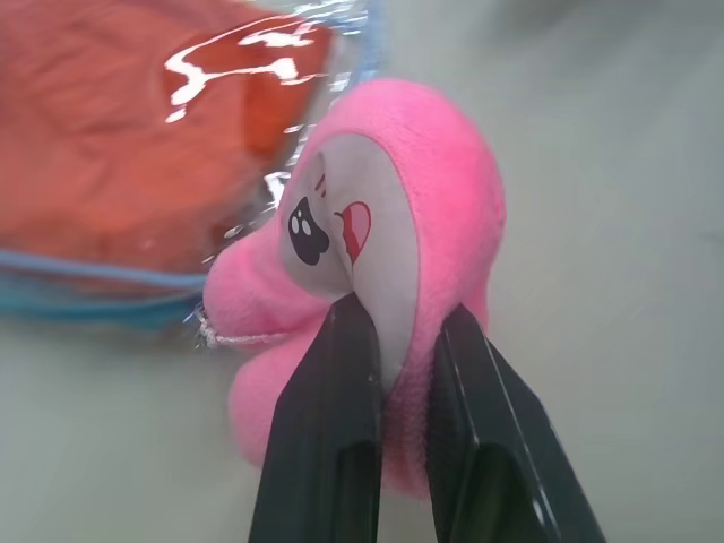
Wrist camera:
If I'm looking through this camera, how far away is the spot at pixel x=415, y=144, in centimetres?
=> 7.6 centimetres
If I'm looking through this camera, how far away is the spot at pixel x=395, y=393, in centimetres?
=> 6.9 centimetres
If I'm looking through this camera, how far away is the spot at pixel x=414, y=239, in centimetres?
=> 7.0 centimetres
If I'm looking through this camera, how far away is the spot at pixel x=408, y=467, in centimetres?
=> 7.2 centimetres
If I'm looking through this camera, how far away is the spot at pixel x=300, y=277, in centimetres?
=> 10.8 centimetres
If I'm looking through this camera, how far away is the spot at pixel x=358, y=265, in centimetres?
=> 7.8 centimetres
